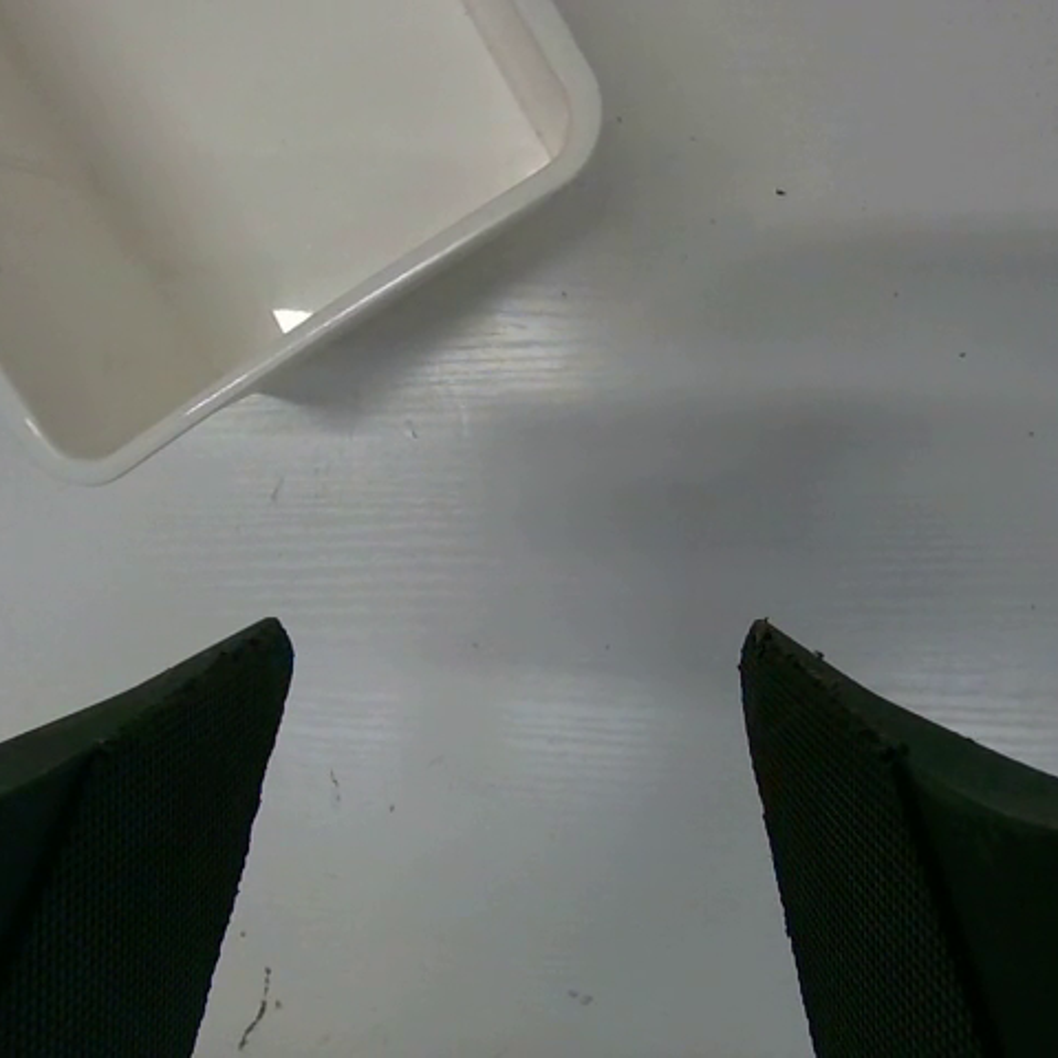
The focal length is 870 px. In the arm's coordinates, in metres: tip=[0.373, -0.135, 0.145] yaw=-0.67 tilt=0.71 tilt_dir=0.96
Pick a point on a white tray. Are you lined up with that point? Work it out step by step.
White tray: pixel (144, 199)
Going straight down, the gripper lands at: (546, 518)
Gap right in the image: about -0.124 m
Gap up in the image: about 0.097 m
Image right, in the arm's axes = (cos(yaw), sin(yaw)) = (cos(-0.67), sin(-0.67)) = (0.784, -0.621)
Image up, in the arm's axes = (-sin(yaw), cos(yaw)) = (0.621, 0.784)
Move = gap right * image right + gap up * image up = -0.124 * (0.784, -0.621) + 0.097 * (0.621, 0.784) = (-0.037, 0.153) m
Goal = tip + move = (0.373, -0.135) + (-0.037, 0.153) = (0.336, 0.018) m
Distance to move = sqrt((-0.037)^2 + 0.153^2) = 0.157 m
Lined up (within 0.02 m)? 0.157 >= 0.02, so no
